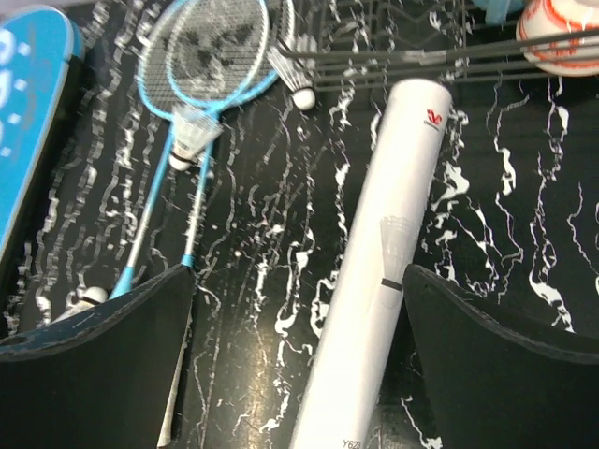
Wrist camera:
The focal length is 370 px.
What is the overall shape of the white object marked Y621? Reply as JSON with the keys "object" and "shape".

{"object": "white tube", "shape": "long cylinder"}

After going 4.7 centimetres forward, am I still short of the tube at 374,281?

Yes

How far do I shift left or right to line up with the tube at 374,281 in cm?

Right 6.6 centimetres

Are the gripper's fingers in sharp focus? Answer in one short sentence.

No, the dark gripper fingers near the camera look blurry.

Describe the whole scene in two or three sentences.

A black surface with white marble-like veins holds badminton rackets with blue frames, some shuttlecocks and a long white tube. A metal wire rack and a rounded orange and white object are at the top, and part of a blue object with a dark edge shows on the left. Two dark gripper fingers reach in from the lower sides.

